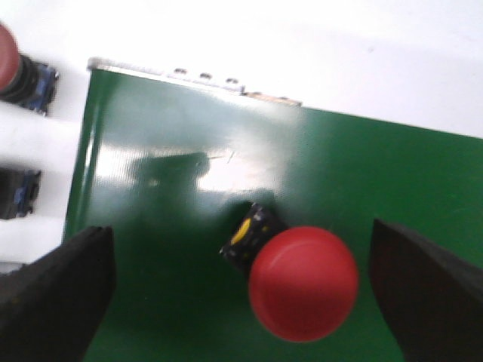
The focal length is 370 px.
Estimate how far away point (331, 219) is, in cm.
20.7
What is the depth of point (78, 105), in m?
0.249
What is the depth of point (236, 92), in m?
0.196
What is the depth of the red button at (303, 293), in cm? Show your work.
Physical span: about 3.9 cm
Edge pixels: (303, 227), (303, 341)
Span in the image = 341 - 227 = 114 px
Distance from the camera = focal length * physical span / span in the image = 370 * 3.9 / 114 = 12.7 cm
